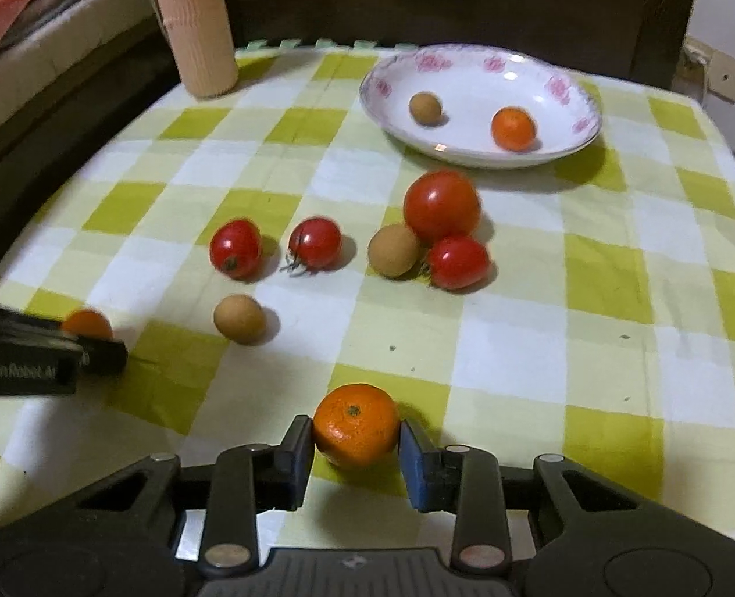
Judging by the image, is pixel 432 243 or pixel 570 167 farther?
pixel 570 167

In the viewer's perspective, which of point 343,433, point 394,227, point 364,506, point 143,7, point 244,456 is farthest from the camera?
point 143,7

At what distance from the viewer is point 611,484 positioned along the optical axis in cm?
7.3

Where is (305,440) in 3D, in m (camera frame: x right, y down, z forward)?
(-0.018, 0.041, 0.120)

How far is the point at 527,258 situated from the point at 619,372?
8.5 centimetres

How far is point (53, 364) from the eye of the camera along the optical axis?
0.121 meters

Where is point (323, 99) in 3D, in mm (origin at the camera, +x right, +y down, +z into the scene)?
(-38, -181, 363)

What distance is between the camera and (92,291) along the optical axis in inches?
9.53

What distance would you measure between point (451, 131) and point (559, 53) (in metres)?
0.202

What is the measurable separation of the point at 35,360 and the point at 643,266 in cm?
31.0

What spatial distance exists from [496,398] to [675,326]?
124 mm

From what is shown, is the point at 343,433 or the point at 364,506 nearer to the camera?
the point at 343,433

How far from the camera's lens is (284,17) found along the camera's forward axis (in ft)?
1.420

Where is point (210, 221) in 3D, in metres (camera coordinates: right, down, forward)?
(-0.105, -0.053, 0.274)

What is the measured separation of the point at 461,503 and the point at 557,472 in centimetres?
2.4

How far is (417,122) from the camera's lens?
317 millimetres

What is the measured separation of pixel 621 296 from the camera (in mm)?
221

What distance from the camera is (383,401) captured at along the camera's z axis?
143mm

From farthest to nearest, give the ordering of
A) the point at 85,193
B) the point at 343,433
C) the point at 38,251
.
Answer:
the point at 85,193, the point at 38,251, the point at 343,433

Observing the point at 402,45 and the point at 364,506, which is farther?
the point at 402,45

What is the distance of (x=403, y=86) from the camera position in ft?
1.111

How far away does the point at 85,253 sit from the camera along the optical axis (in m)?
0.264

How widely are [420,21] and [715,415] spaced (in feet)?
1.457
